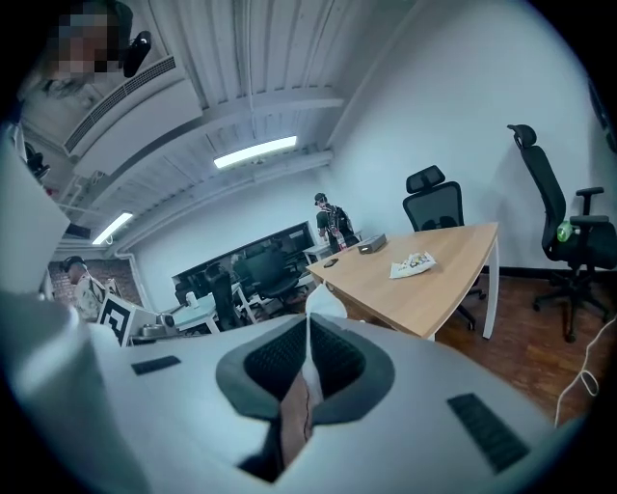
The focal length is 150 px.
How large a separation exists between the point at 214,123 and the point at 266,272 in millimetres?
2142

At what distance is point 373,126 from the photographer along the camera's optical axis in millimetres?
1558

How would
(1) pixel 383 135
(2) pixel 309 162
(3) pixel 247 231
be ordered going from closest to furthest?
(1) pixel 383 135 < (2) pixel 309 162 < (3) pixel 247 231

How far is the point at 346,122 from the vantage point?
194.1cm

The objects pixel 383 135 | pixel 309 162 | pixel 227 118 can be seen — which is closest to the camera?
pixel 227 118

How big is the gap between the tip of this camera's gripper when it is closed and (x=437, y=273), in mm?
520

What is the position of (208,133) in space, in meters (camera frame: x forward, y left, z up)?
(1.572, 1.449, 1.621)

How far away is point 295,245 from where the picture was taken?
3413 millimetres

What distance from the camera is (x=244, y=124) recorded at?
1744mm

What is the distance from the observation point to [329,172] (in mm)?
3118

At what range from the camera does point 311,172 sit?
3269 millimetres

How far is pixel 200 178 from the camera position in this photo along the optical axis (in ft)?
8.17

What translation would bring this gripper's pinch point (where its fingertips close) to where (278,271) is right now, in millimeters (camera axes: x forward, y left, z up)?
(2167, 469, -379)

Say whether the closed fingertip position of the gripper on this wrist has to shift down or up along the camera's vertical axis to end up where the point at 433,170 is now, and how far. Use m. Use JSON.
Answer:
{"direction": "up", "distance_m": 0.670}

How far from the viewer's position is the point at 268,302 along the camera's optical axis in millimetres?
2936

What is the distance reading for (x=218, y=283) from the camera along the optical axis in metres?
1.29

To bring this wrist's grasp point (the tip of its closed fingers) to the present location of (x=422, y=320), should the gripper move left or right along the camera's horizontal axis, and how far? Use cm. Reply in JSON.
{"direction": "right", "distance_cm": 26.7}

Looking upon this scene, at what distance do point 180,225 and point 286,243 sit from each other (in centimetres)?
256.4

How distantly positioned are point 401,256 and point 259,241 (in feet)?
9.73

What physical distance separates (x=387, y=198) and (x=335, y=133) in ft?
5.08

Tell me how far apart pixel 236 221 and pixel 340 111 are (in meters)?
2.88

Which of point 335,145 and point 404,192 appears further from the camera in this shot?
point 335,145

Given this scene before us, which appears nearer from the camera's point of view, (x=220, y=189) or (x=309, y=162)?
(x=220, y=189)

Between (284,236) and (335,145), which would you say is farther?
(284,236)

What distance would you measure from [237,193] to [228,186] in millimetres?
523

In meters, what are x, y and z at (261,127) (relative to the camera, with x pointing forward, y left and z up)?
(1.970, 0.763, 1.930)

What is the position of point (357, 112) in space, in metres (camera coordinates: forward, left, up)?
(1.652, -0.728, 1.953)
